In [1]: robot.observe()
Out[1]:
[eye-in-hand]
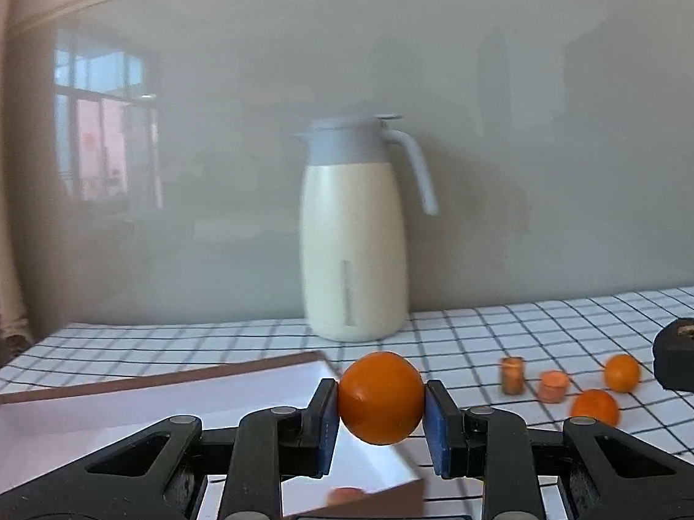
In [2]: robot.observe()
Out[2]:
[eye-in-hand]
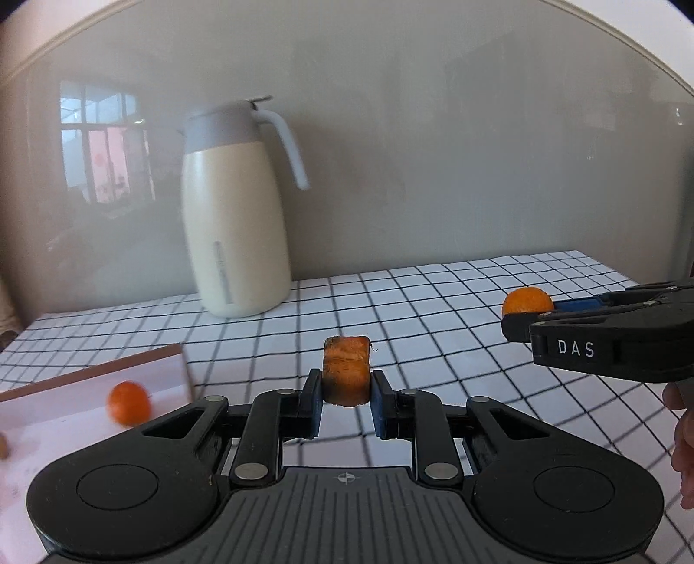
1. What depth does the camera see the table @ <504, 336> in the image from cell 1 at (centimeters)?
55.6
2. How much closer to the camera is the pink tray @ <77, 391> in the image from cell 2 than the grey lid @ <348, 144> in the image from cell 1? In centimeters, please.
29.1
